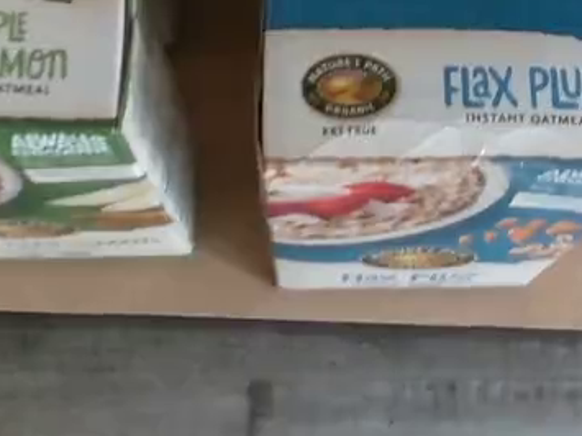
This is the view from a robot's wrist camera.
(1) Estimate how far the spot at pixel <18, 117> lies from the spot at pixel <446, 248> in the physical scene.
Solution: Approximately 17.8 cm.
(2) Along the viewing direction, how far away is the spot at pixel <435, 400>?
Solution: Approximately 56.0 cm.
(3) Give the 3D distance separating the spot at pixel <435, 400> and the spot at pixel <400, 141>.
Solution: Approximately 29.6 cm.
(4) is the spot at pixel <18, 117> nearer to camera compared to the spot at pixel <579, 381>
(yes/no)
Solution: Yes.
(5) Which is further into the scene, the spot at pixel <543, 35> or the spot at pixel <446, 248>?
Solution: The spot at pixel <446, 248>.
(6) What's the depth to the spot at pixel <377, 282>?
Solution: Approximately 45.9 cm.
